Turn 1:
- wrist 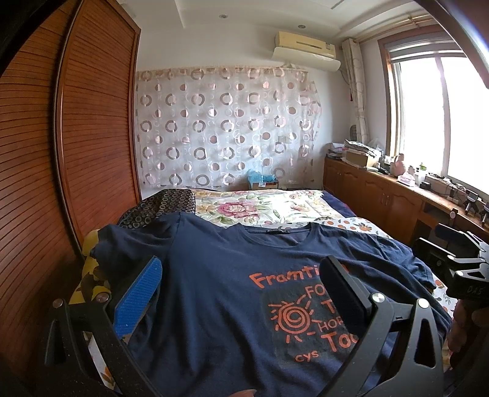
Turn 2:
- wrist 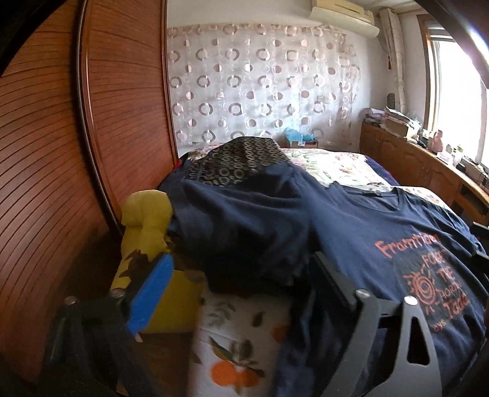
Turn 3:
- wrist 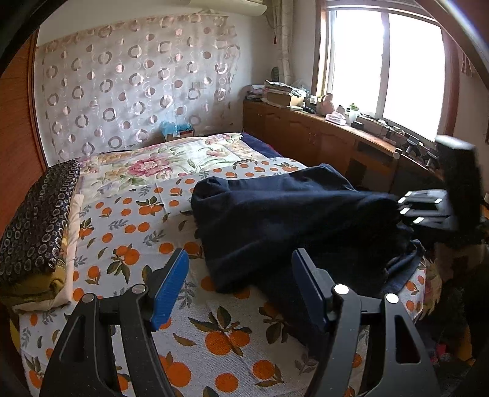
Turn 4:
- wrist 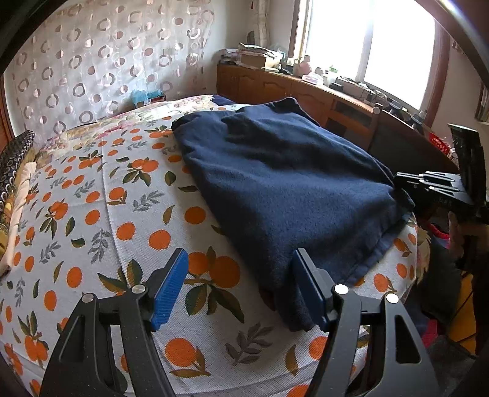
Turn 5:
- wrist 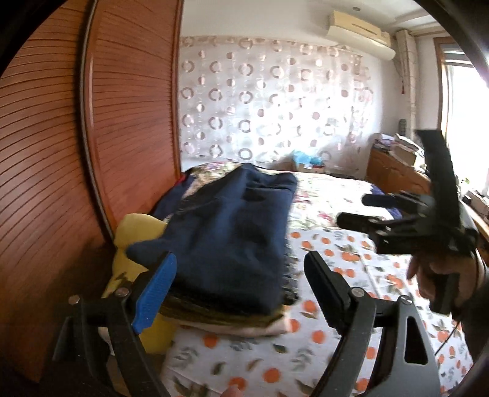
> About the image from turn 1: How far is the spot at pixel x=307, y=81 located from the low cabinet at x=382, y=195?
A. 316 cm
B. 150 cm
B
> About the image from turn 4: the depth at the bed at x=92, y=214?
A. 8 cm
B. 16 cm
B
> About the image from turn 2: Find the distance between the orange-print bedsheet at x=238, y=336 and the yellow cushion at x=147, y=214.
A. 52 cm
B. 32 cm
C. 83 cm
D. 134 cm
B
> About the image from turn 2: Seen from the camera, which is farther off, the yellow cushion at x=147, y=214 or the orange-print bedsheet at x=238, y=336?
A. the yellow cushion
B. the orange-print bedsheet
A
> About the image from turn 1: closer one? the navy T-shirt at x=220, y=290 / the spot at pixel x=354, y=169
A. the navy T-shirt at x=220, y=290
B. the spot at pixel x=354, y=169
A
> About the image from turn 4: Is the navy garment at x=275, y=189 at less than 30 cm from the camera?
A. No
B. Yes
B
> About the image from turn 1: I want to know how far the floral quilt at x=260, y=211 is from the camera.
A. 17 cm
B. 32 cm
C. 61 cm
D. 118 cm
D
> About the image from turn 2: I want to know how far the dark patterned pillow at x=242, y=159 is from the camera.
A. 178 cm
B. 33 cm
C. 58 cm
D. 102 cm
B
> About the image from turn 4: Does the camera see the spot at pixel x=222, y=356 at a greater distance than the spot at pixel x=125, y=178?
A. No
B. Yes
A
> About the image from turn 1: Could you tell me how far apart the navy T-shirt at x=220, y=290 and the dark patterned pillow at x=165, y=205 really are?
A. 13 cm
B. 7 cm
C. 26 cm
C
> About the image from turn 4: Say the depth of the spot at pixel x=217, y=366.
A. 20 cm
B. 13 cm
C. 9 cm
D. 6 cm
C
